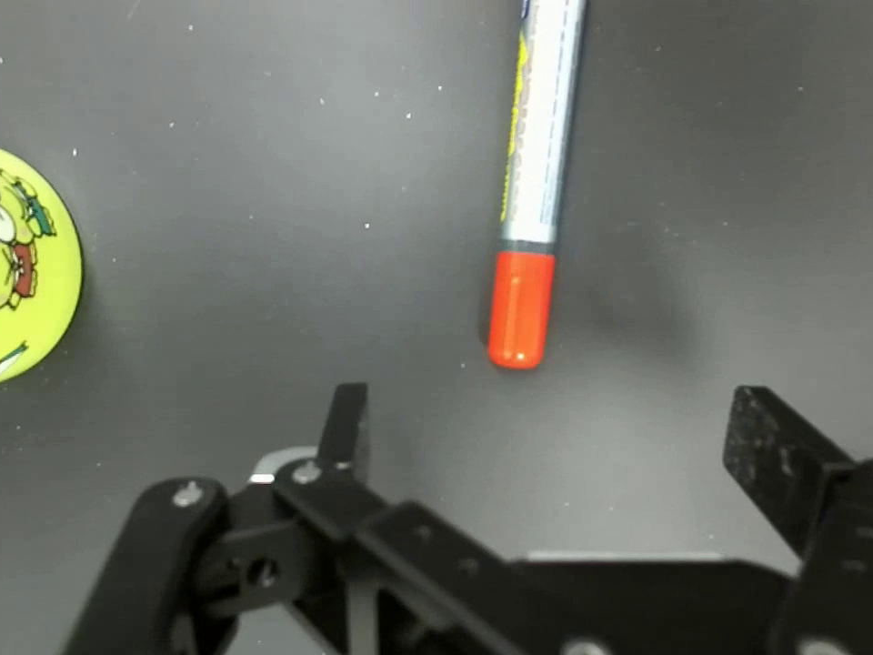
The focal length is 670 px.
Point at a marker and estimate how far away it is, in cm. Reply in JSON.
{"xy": [541, 136], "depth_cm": 20.1}
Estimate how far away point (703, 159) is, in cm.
21.8
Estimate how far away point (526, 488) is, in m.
0.23
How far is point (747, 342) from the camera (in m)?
0.22
